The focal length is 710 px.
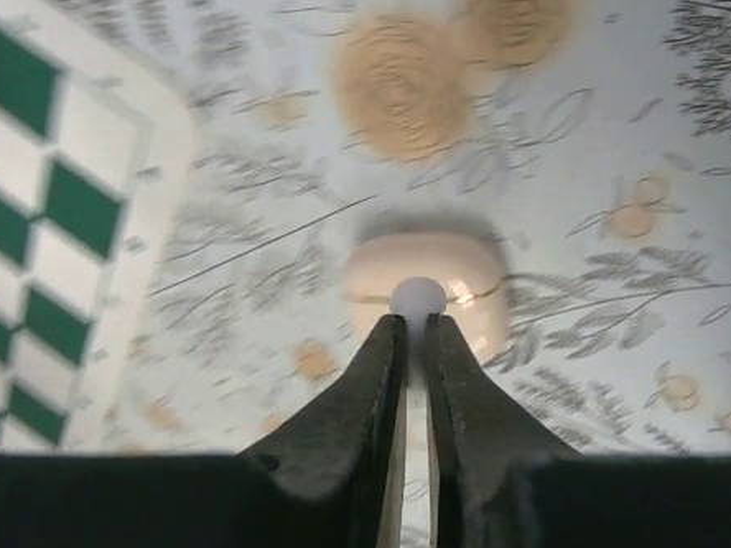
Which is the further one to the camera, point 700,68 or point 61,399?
point 61,399

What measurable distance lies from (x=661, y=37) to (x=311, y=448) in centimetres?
14.6

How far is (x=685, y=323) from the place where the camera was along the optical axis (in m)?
0.210

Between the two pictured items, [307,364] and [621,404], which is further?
[307,364]

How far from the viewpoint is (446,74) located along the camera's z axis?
7.98 inches

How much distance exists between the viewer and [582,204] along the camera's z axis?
20.5 cm

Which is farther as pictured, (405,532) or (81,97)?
(405,532)

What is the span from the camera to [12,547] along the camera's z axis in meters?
0.033

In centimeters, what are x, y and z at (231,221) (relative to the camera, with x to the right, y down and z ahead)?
(-4.9, -2.0, 26.5)

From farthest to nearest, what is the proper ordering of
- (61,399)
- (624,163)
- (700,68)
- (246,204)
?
(61,399) → (246,204) → (624,163) → (700,68)

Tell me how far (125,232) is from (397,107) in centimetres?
13.4

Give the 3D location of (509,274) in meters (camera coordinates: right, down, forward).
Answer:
(0.047, 0.000, 0.227)

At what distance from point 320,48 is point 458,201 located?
0.063m

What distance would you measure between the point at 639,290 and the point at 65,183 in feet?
0.726

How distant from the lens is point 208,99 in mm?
242

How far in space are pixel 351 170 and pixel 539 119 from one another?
0.212 ft

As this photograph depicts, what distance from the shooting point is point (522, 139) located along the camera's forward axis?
0.202 meters

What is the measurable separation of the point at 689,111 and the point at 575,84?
31 mm

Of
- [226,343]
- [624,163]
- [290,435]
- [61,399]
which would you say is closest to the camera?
[290,435]

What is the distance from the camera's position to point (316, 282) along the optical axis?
263 mm

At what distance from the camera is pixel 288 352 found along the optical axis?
287 millimetres

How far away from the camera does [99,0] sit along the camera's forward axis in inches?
9.46

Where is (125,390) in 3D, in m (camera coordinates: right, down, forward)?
(-0.112, 0.054, 0.346)
